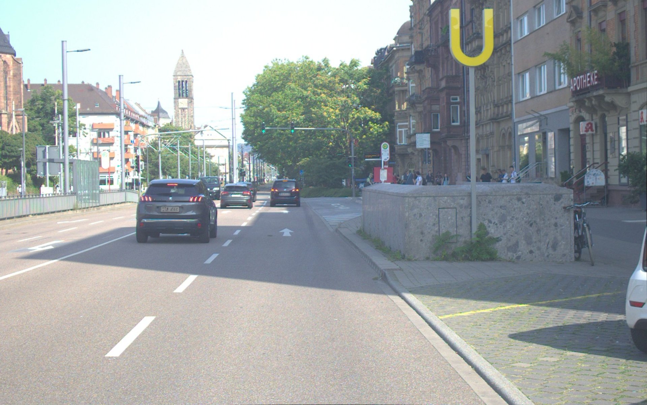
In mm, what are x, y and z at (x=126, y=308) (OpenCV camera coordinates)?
(-2301, 1296, 13659)

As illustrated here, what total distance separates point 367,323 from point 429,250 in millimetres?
8519

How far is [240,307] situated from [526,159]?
5409 centimetres

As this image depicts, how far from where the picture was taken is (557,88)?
57931mm

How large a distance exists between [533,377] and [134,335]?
169 inches

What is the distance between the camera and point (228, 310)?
13516 mm

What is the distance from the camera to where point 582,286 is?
54.2 ft

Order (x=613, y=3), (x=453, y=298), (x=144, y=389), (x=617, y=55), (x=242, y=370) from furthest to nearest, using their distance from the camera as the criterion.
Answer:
1. (x=613, y=3)
2. (x=617, y=55)
3. (x=453, y=298)
4. (x=242, y=370)
5. (x=144, y=389)

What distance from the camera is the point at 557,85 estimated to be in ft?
194

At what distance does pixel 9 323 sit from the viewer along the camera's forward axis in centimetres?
1220

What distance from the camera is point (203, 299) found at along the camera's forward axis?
14868mm

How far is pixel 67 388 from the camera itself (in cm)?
845

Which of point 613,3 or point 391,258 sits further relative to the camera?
point 613,3

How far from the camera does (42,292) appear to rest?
1559 centimetres

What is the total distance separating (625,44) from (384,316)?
3394cm

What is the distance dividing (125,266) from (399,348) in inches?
426

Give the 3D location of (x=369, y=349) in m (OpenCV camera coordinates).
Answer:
(0.43, 1.36, 10.47)

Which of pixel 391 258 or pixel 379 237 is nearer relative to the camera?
pixel 391 258

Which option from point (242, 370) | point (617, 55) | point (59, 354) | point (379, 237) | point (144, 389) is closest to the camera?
point (144, 389)

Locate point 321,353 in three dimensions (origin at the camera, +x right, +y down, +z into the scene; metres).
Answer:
(0.00, 1.37, 10.26)

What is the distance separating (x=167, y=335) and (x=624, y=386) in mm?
4748

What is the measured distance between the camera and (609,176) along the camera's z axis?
46646mm

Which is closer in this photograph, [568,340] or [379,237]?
[568,340]
